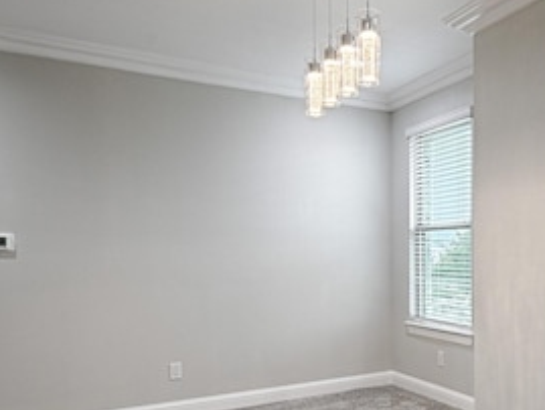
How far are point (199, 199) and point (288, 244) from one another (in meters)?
0.80

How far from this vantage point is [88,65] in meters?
4.50

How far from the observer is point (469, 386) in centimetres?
415

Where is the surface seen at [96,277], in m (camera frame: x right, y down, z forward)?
(-1.16, 0.51, 4.41)

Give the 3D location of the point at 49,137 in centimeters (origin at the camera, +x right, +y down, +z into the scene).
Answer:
(-143, -44, 440)

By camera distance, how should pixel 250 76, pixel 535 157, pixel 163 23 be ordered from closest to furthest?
pixel 535 157, pixel 163 23, pixel 250 76

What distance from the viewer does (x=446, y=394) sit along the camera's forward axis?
435cm

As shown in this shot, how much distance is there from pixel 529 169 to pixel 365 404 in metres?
2.42

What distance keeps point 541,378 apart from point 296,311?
240cm

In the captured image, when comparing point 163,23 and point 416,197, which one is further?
point 416,197

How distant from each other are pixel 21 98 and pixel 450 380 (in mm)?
3619

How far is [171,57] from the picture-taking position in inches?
180

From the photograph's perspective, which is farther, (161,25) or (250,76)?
(250,76)

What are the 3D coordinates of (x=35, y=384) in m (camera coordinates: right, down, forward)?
(-1.50, 1.20, 4.24)

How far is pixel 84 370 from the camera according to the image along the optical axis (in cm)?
434

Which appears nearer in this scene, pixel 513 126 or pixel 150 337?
pixel 513 126

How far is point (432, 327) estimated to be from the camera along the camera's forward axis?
4.59 meters

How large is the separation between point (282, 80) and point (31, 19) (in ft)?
5.70

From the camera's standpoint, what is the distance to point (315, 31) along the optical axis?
150 inches

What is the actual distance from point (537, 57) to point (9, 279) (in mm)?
3554

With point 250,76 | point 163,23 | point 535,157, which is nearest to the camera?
point 535,157

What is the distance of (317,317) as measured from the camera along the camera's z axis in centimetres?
496

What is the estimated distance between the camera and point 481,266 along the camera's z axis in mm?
3320
